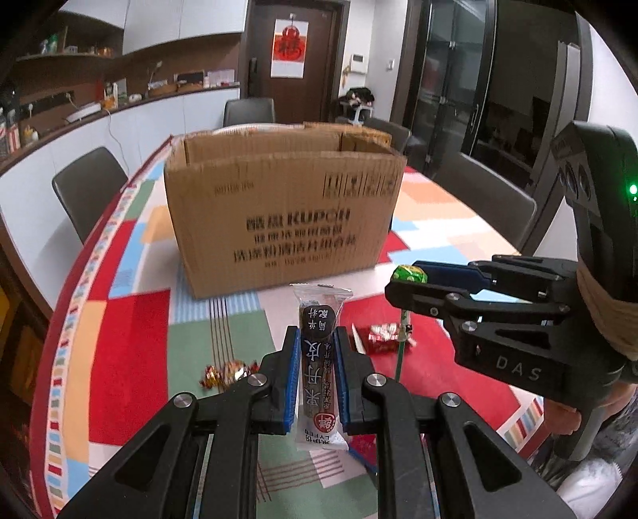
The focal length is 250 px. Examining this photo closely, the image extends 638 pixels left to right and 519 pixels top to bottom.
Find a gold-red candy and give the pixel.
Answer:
[227,371]

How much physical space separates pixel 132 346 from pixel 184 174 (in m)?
0.184

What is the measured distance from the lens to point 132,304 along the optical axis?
0.771 feet

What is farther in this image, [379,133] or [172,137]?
[172,137]

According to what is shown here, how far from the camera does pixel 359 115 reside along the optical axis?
1.941m

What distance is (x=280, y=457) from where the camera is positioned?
150 mm

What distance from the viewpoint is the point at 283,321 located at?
0.249 metres

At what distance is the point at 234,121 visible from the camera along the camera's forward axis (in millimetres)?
1433

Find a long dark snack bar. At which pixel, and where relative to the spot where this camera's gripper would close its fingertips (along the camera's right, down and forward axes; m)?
(317,367), offset (0.001, 0.012, -0.018)

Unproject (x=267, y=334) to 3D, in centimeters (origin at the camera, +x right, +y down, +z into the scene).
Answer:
(-4.8, 6.2, 23.6)

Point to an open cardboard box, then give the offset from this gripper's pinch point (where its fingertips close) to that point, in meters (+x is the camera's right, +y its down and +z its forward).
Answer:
[279, 215], offset (-0.033, -0.085, 0.085)

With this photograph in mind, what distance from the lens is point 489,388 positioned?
0.644 ft

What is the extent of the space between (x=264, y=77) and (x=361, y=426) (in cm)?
266.0

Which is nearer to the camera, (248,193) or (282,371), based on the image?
(282,371)

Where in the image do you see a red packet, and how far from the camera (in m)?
(379,339), 0.222 m

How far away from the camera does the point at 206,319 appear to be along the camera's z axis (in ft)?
0.783

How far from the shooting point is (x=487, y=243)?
0.425 m

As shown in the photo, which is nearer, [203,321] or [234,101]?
[203,321]

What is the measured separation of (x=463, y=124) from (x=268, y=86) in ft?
5.951

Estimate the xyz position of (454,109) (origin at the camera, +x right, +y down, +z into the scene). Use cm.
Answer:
(96.5, -113.2, 123.0)

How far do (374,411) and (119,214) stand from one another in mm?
545
